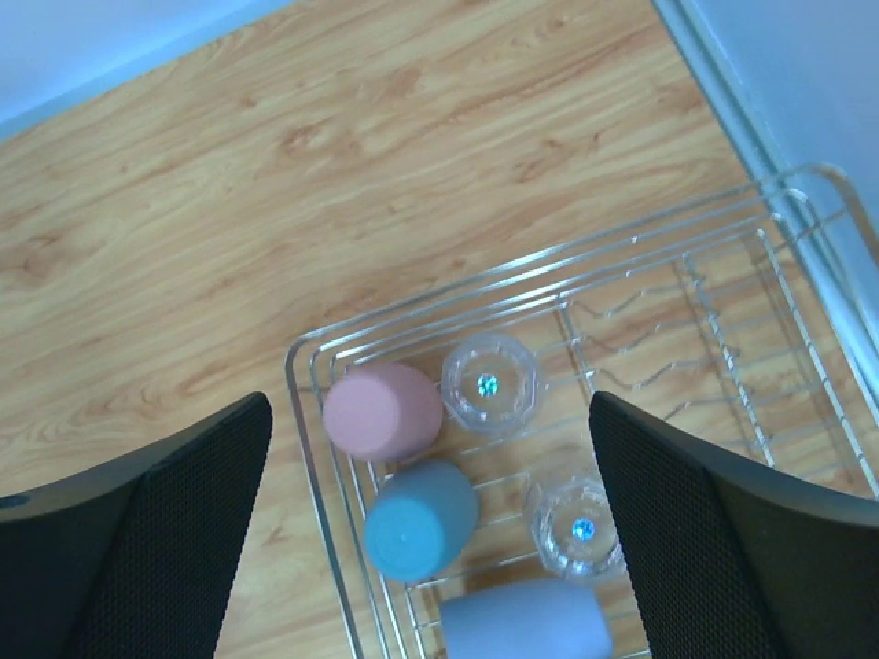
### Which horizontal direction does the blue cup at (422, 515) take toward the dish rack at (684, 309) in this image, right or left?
right

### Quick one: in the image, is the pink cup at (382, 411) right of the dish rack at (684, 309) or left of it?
left

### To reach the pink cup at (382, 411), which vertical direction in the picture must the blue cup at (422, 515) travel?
up

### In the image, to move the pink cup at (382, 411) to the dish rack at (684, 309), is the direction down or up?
up

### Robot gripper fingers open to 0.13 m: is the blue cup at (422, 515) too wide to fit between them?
no

